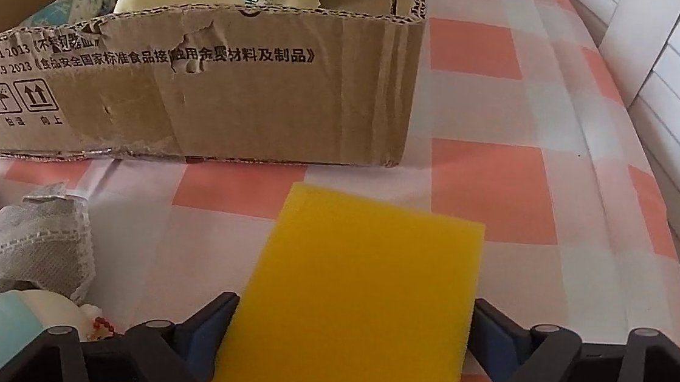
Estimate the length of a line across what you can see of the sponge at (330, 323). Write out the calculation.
Physical size ≈ 6.0 cm
Edges: (240, 303), (464, 354)
Size in the image = √((464 − 240)² + (354 − 303)²) = 230 px
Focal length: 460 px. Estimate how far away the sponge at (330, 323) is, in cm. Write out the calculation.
Distance from the camera = focal length × physical size ÷ size in the image = 460 × 6.0 ÷ 230 = 12.0 cm
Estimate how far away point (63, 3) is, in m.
0.215
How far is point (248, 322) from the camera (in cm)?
11.4
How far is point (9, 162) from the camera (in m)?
0.196
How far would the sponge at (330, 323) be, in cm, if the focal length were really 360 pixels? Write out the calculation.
Distance from the camera = focal length × physical size ÷ size in the image = 360 × 6.0 ÷ 230 = 9.4 cm
